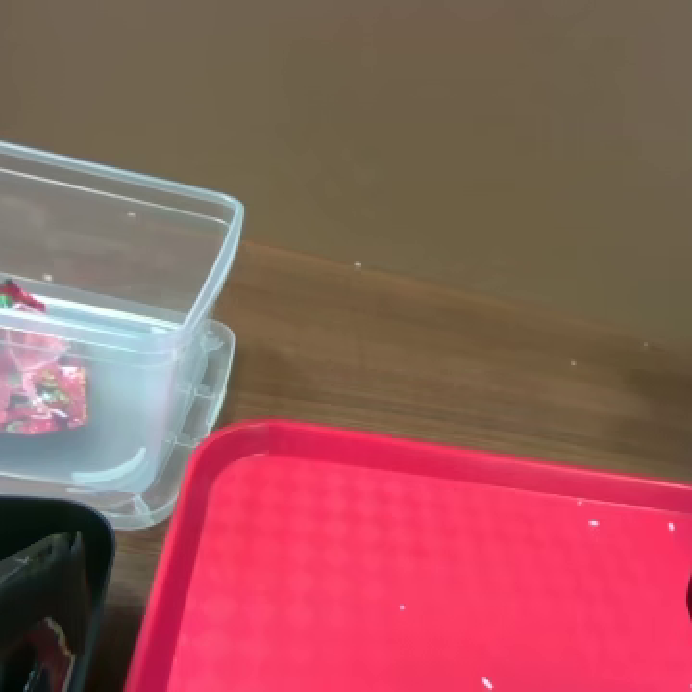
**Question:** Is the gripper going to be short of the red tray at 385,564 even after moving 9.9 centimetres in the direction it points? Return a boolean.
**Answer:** True

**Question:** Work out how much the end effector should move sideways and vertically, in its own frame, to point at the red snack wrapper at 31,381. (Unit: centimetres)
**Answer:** Left: 15.1 centimetres / down: 5.5 centimetres

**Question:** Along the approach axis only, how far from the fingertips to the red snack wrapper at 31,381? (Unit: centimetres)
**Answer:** Around 15.6 centimetres

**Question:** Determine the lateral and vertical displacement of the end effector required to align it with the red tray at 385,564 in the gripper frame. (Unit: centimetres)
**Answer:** Left: 0.3 centimetres / down: 15.8 centimetres

